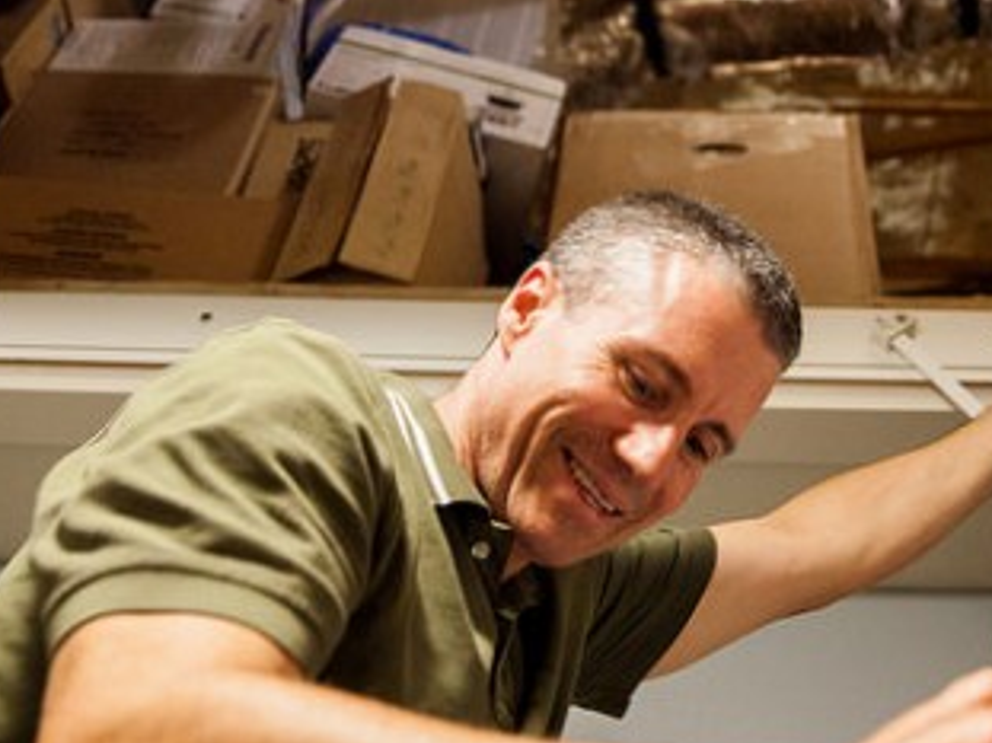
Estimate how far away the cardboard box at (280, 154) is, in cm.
200.4
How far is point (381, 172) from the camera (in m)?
1.928
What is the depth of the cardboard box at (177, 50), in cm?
226.4
